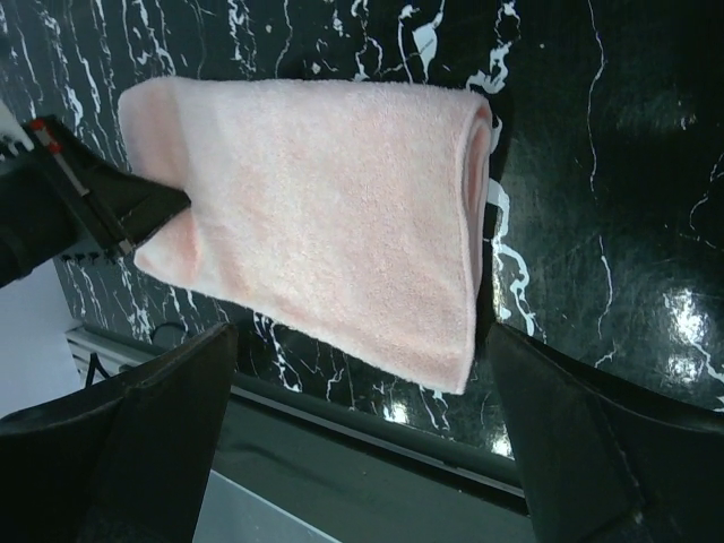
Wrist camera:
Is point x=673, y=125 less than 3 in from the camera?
No
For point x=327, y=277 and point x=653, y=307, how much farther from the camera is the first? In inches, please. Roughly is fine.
4
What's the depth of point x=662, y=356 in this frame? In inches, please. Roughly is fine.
8
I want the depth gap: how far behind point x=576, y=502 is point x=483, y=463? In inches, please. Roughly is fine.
8
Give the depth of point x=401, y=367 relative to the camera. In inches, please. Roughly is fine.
12
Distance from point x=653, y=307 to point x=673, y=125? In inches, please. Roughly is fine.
3
